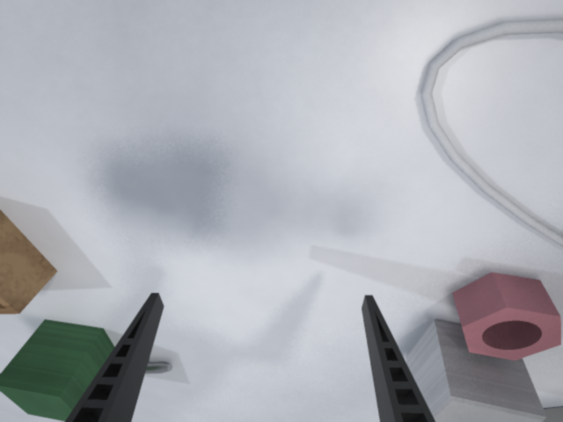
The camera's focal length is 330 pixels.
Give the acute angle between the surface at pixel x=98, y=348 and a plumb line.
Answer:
0°
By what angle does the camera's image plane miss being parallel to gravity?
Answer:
50°
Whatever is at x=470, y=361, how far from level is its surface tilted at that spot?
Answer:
90°
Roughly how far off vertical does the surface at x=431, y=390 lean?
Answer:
0°
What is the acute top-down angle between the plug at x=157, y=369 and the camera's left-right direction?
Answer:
22°
